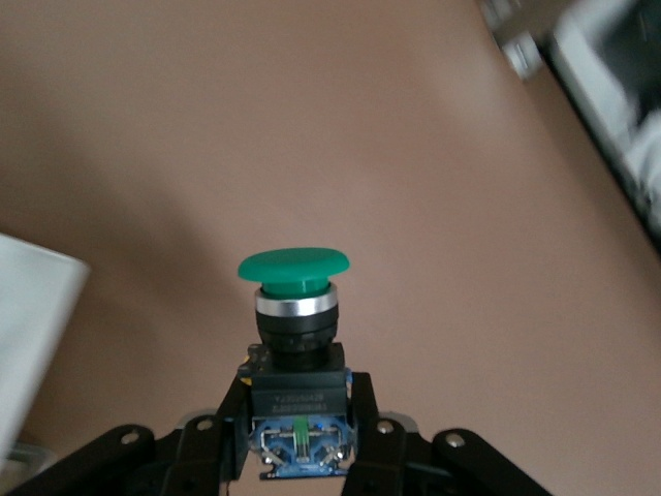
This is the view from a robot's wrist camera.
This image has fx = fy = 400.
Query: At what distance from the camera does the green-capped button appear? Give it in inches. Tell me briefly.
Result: 5.2 inches from the camera.
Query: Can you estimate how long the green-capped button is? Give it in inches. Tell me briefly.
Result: About 1.4 inches.
